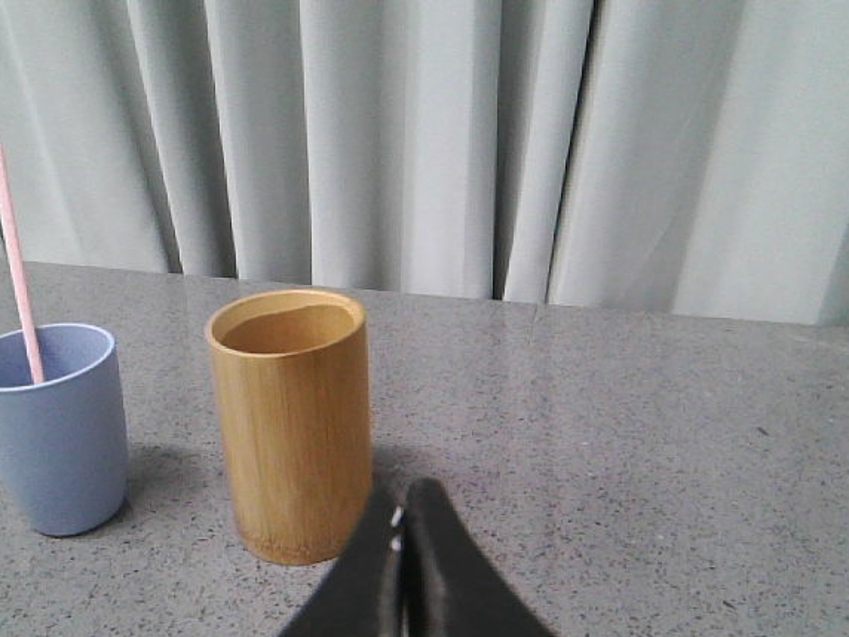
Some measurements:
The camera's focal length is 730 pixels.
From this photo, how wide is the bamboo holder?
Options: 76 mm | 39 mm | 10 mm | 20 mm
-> 76 mm
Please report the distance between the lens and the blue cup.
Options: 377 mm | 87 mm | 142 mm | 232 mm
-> 377 mm
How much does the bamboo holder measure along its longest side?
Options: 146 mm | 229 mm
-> 146 mm
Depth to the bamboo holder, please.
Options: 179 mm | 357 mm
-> 357 mm
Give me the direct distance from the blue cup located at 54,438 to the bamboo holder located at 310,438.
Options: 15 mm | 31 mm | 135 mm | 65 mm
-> 135 mm
